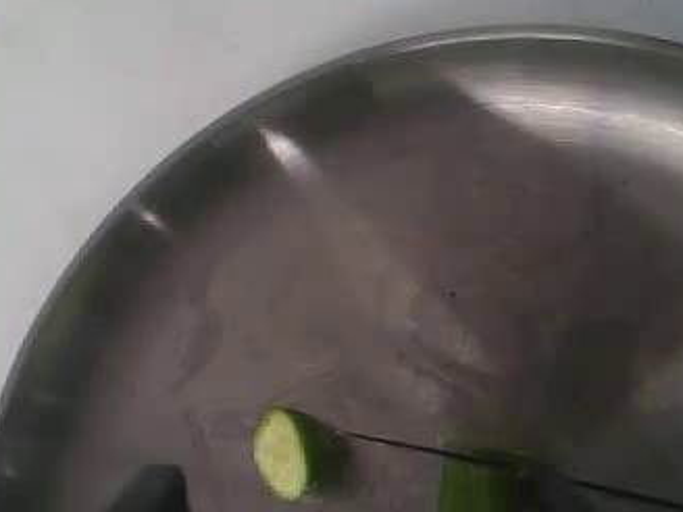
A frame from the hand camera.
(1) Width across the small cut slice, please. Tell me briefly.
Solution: 0.022 m
